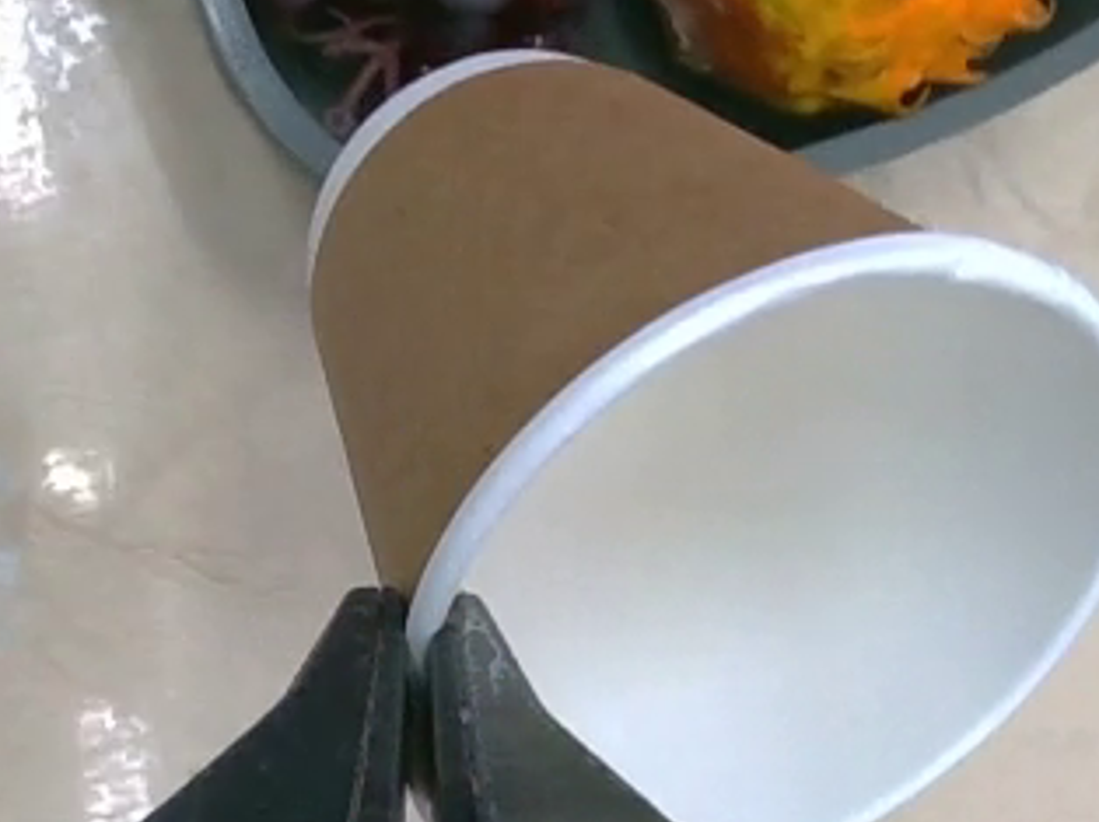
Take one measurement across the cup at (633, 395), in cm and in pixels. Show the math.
True size ≈ 11.2 cm
Edge pixels: (323, 193), (1050, 667)
Size in pixels = sqrt((1050 - 323)^2 + (667 - 193)^2) = 868 px
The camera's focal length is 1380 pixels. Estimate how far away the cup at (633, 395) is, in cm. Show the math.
Depth = focal length * true size / size in pixels = 1380 * 11.2 / 868 = 17.8 cm
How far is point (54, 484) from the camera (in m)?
0.312
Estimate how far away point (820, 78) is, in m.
0.295
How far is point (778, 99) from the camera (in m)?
0.314
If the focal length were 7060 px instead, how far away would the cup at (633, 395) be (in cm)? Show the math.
Depth = focal length * true size / size in pixels = 7060 * 11.2 / 868 = 91.1 cm
